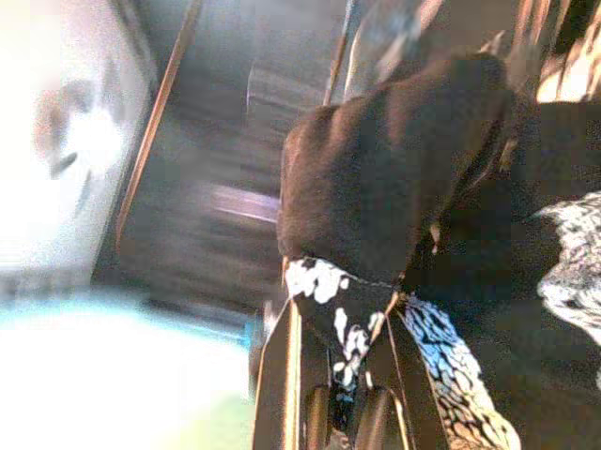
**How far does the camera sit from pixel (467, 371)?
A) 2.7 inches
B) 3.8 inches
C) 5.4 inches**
B

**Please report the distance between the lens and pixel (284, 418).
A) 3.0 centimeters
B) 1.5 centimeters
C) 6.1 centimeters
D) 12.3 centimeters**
C

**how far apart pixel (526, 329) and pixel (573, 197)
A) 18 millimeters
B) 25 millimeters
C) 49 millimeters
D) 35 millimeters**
C

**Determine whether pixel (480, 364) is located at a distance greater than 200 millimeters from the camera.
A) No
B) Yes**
A

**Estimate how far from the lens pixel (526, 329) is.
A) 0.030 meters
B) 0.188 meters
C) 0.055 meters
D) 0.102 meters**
D

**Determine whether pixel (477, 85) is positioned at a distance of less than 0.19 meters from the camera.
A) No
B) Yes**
B

